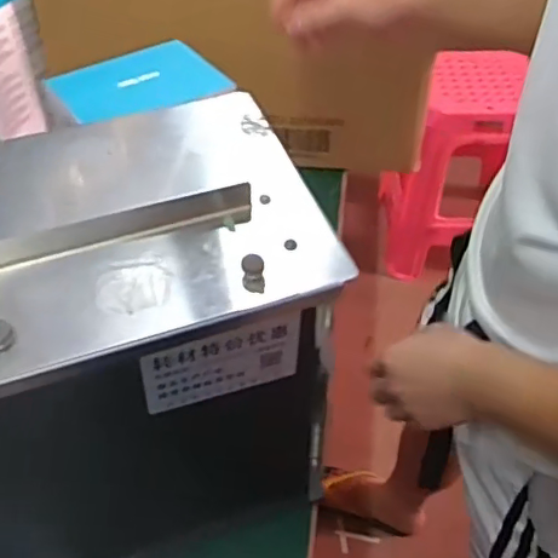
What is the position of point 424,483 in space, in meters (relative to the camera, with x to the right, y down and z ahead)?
(0.277, 0.389, 1.324)

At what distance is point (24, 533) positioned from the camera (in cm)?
57.0

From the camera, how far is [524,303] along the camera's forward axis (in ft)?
1.895

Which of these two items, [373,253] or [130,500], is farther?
[373,253]

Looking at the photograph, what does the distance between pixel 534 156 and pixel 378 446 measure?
1.088 metres

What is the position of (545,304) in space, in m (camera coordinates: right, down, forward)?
(0.215, 0.020, 0.560)

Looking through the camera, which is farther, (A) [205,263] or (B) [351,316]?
(B) [351,316]

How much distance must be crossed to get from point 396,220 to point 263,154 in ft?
4.779

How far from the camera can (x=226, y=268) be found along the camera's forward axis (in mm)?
407

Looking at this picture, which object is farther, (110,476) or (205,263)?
(110,476)

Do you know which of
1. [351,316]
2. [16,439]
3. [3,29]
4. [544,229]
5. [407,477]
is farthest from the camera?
[351,316]

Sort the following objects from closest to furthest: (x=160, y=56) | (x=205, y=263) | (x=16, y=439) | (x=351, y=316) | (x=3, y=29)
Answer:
(x=205, y=263)
(x=16, y=439)
(x=160, y=56)
(x=3, y=29)
(x=351, y=316)

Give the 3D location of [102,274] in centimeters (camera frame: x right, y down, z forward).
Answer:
(-10.2, -0.3, 40.8)

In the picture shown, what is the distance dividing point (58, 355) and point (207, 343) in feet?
0.294

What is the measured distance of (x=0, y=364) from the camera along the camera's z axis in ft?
1.201

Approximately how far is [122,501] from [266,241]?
0.296 meters

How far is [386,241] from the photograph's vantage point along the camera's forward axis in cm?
194.5

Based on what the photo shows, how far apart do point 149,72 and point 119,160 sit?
239 mm

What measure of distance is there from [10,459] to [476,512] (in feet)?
1.429

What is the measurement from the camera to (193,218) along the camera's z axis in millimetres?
433

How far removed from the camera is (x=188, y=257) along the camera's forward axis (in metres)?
0.413

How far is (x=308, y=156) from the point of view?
958 millimetres

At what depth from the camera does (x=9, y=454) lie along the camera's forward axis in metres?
0.574
